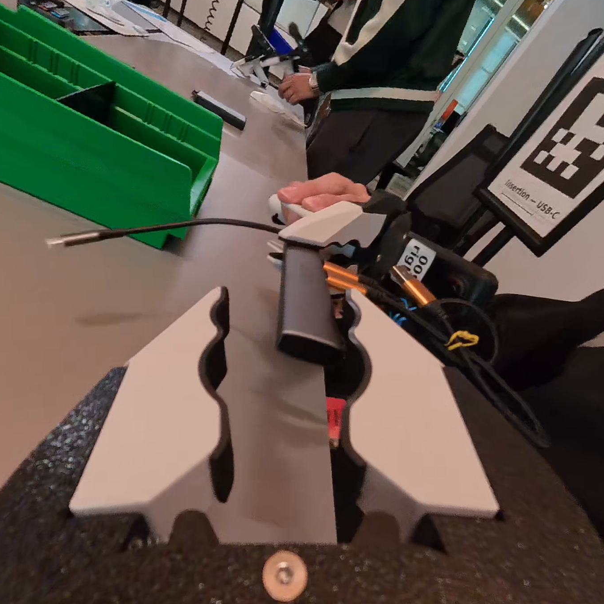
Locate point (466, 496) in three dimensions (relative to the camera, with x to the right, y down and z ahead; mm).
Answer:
(29, 35, 63)

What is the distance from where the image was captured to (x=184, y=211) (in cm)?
35.7

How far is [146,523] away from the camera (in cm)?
5.8

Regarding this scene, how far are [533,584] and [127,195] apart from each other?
385mm

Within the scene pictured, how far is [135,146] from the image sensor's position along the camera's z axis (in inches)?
12.41

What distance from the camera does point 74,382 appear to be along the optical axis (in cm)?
23.5

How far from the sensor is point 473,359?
0.645 feet

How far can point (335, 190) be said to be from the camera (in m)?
0.271

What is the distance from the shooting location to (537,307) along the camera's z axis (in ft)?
1.460

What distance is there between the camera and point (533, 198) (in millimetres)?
657

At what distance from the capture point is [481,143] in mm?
1542

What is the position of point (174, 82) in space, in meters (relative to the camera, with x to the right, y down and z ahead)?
(-0.324, -0.543, 0.937)

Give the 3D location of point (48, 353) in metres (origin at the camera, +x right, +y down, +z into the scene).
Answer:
(-0.178, 0.037, 0.241)
